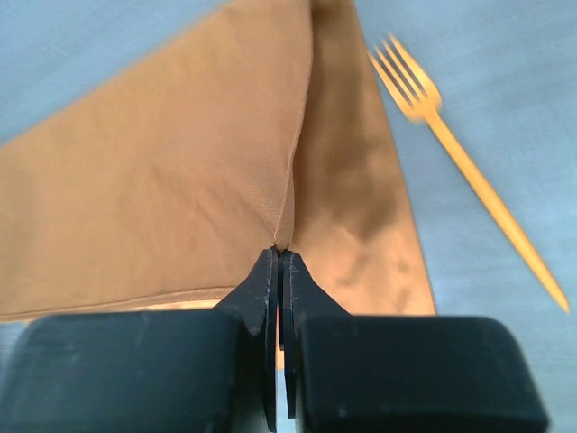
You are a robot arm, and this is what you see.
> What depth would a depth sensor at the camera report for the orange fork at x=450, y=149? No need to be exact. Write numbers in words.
Two hundred four millimetres
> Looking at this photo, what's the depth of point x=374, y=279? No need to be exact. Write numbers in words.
Two hundred twenty-nine millimetres
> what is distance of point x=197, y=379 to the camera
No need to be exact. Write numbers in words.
Thirty-one millimetres
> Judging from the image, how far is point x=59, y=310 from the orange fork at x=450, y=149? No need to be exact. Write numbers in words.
Three hundred sixty-seven millimetres
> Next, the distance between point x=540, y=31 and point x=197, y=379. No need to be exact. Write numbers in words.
Two hundred thirty-three millimetres
